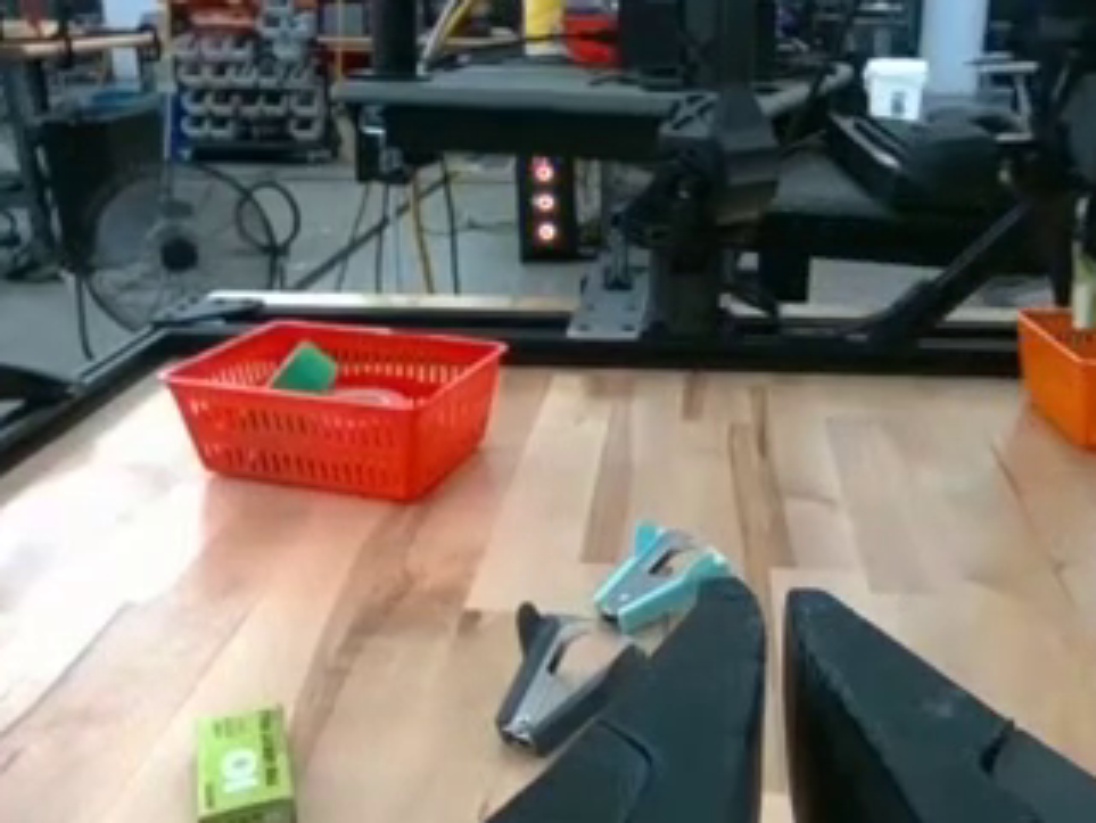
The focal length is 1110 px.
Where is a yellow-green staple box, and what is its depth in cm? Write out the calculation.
Pixel: (247, 800)
Opposite edges: (200, 781), (288, 772)
Size in the image = √((288 - 200)² + (781 - 772)²) = 88 px
Actual size ≈ 2.6 cm
Distance from the camera = focal length · actual size / size in the image = 1110 · 2.6 / 88 = 32.8 cm
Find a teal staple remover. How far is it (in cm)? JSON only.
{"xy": [650, 589], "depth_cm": 46.7}
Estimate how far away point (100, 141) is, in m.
3.19
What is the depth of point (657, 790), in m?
0.07
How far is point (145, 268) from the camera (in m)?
3.07
